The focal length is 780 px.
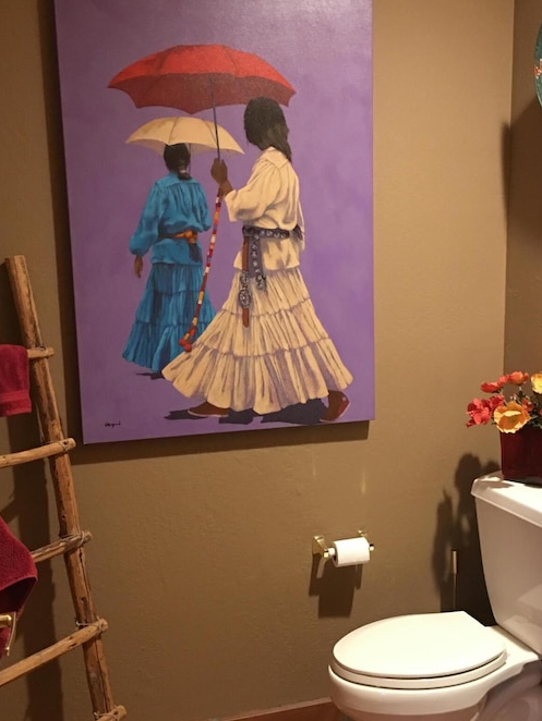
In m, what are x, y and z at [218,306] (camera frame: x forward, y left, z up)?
(2.15, 0.14, 0.15)

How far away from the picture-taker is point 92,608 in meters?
2.05

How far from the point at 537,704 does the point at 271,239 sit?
1.51m

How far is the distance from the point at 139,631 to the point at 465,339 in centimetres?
129

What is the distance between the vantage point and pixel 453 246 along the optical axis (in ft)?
7.75

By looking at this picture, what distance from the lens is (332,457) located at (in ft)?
7.59

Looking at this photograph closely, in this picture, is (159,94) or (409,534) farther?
(409,534)

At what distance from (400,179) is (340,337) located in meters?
0.50

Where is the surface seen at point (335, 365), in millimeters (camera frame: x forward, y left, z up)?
(2260, -186, -14)

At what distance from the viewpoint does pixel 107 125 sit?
2.01 meters

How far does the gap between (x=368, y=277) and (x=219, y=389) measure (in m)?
0.54

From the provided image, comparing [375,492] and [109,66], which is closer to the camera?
[109,66]

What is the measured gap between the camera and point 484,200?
7.80 feet

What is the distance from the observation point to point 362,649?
1.99m

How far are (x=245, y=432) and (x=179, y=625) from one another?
0.58m

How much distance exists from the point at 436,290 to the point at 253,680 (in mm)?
1289

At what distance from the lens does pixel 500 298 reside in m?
2.43

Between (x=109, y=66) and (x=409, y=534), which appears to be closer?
(x=109, y=66)

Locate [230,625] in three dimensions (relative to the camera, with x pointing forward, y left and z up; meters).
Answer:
(2.27, 0.12, -0.77)

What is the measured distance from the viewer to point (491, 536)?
2.19 m

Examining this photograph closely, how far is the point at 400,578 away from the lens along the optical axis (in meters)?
2.41
